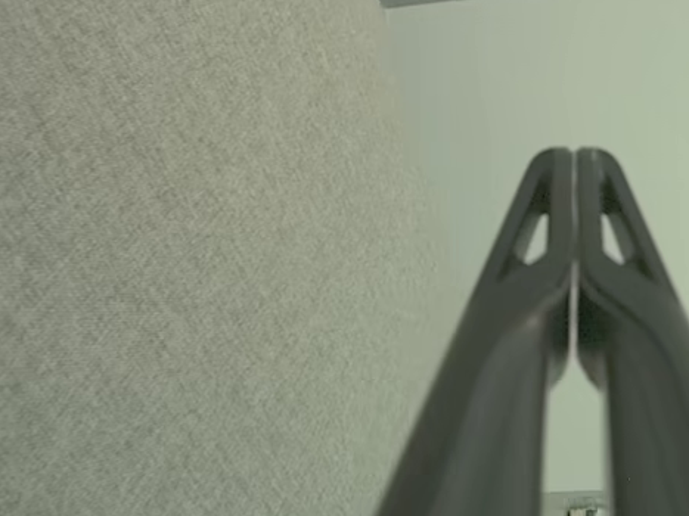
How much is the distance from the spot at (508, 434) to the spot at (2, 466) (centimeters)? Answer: 16.1
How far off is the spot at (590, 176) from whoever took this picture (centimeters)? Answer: 8.9
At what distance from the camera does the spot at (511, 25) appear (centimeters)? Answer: 72.7
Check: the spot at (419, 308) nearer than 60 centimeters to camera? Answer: Yep
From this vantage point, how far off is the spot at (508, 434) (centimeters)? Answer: 6.5
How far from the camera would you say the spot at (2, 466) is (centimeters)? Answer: 19.6
